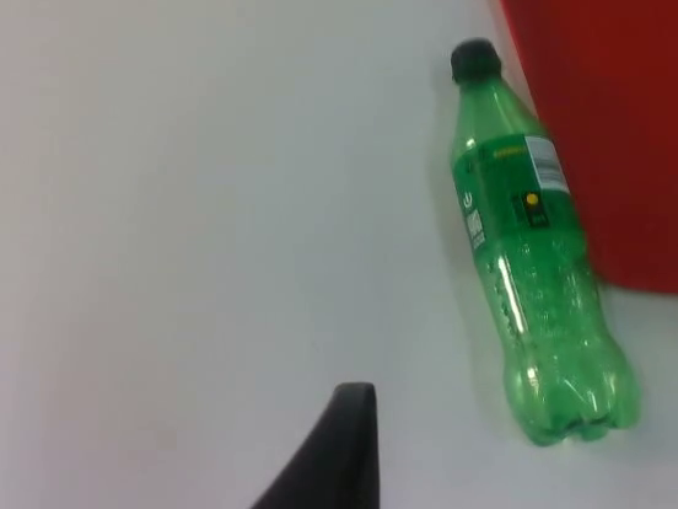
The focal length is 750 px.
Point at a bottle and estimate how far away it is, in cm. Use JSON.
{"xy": [569, 380], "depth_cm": 36.2}
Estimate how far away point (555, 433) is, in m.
0.363
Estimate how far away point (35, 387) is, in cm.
39.4
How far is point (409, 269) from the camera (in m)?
0.432
